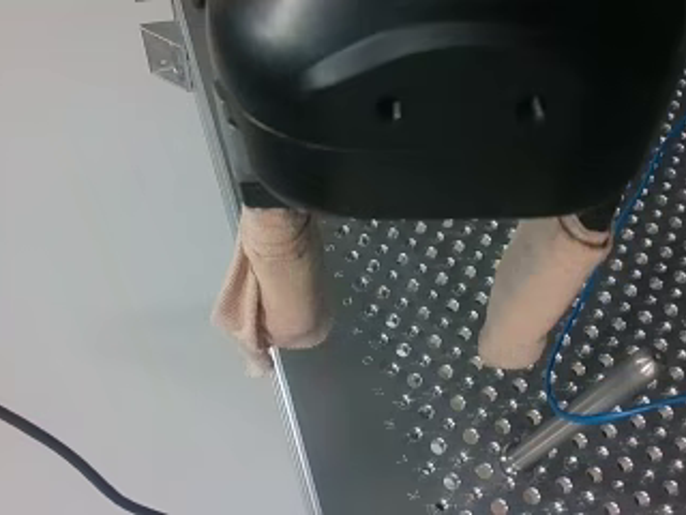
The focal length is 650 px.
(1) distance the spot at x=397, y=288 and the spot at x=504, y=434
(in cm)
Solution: 10.9
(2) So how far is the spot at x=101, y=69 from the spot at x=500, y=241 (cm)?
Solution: 32.1
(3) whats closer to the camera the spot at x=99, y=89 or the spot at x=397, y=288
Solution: spot at x=397, y=288
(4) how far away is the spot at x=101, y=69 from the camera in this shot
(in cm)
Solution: 50.3
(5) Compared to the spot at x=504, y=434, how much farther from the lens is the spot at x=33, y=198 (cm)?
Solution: 6.7
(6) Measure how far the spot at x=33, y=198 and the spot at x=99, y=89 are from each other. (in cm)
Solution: 10.6
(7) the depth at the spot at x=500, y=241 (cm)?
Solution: 43.4
